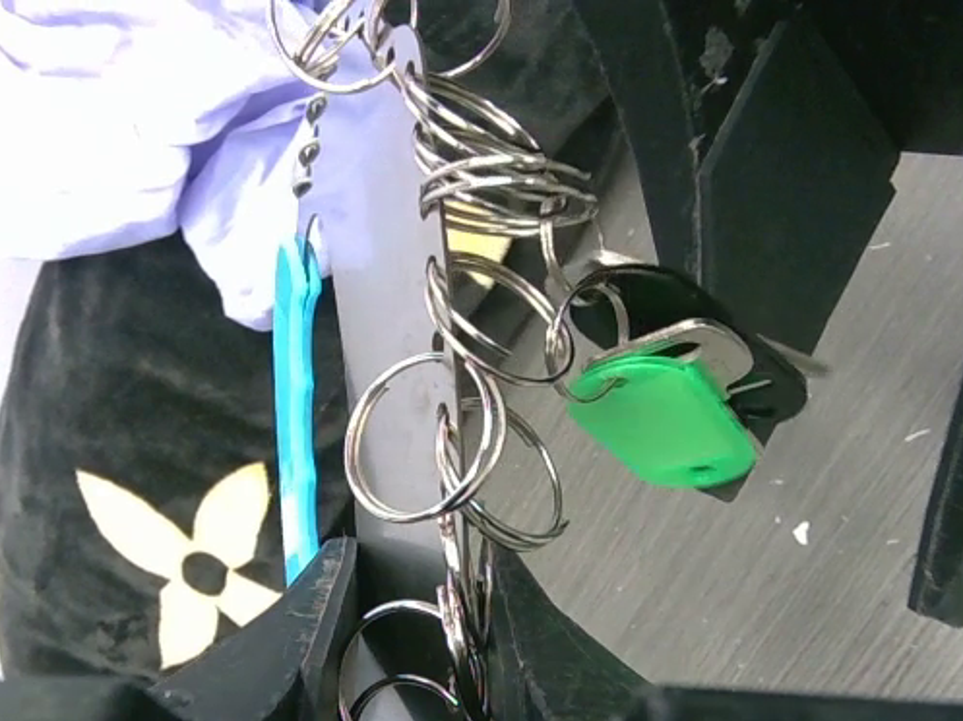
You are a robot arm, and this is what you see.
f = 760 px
Q1. What's the actual width across the green tag in mm?
A1. 22 millimetres

